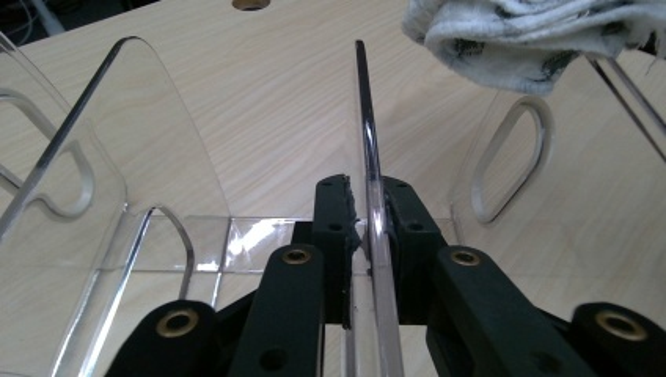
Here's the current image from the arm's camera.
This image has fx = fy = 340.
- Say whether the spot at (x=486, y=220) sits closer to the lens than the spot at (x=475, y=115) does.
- Yes.
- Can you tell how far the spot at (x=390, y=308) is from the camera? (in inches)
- The camera is 2.6 inches from the spot at (x=390, y=308).
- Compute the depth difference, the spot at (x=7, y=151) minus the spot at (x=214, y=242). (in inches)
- By about 1.9 inches.
